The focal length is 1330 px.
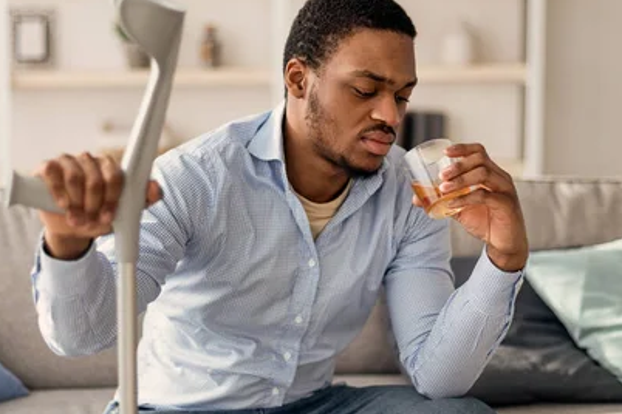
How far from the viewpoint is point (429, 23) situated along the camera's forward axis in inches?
204

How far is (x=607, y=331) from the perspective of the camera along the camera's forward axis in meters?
2.62

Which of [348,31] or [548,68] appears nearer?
[348,31]

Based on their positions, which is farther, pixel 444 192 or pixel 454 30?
pixel 454 30

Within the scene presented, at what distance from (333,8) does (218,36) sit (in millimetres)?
2997

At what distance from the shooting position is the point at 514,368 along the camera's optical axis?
2549mm

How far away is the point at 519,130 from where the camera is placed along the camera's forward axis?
528cm

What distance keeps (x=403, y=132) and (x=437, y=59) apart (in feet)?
1.07

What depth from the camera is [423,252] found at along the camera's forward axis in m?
2.17

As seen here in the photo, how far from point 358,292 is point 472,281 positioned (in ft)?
0.81

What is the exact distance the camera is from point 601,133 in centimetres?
535

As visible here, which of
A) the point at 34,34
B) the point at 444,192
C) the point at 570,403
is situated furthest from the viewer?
the point at 34,34

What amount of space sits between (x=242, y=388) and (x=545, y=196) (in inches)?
40.7

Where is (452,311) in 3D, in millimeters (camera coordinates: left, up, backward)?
(-212, -157, -2004)

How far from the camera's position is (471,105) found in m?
5.24

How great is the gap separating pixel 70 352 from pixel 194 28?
343cm

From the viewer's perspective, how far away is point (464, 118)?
5243 mm

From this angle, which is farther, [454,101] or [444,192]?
[454,101]

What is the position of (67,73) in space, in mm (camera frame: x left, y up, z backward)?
(881, 484, -4775)

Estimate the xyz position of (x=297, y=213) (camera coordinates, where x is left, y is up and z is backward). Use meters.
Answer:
(0.02, -0.01, -2.11)

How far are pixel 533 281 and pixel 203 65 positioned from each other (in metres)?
2.52

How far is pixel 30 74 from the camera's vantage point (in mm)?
4767

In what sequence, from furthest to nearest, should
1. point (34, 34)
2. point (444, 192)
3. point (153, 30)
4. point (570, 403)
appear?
point (34, 34), point (570, 403), point (444, 192), point (153, 30)
